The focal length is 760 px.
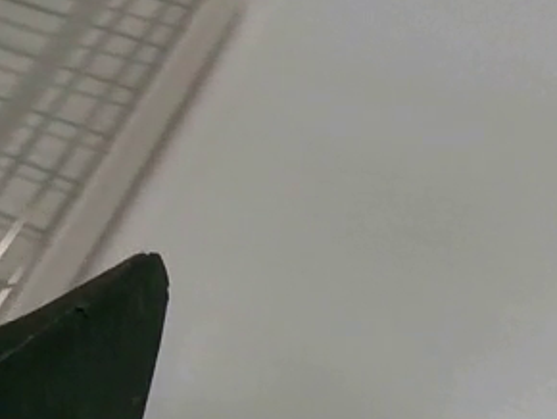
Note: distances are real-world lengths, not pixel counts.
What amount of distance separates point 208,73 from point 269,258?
133 mm

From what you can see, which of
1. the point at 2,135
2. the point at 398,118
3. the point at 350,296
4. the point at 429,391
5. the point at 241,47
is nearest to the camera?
the point at 2,135

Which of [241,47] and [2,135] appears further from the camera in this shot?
[241,47]

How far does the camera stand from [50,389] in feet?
0.35

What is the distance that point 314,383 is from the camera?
1.265 feet

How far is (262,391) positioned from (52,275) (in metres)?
0.12

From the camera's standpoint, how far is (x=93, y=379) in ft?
0.40

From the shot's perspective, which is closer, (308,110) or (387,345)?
(387,345)

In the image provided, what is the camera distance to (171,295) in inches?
16.69

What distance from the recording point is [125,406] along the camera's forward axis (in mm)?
134

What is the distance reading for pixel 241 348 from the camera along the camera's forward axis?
15.84 inches

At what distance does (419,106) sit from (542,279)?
125 mm

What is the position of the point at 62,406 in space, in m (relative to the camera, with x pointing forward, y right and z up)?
(0.111, -0.029, -0.027)

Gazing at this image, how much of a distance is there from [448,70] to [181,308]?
0.20 m

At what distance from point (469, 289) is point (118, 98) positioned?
23.8 centimetres

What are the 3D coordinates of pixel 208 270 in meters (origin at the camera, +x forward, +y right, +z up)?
(0.425, -0.036, -0.032)

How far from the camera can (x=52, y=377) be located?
0.11 meters

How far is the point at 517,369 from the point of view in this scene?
0.36 meters

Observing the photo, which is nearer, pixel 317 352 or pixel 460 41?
pixel 317 352

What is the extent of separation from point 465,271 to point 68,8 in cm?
30.8

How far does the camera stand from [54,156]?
1.525 ft

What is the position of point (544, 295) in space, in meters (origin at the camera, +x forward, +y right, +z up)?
(0.373, 0.135, -0.044)

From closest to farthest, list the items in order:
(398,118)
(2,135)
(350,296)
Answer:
(2,135)
(350,296)
(398,118)
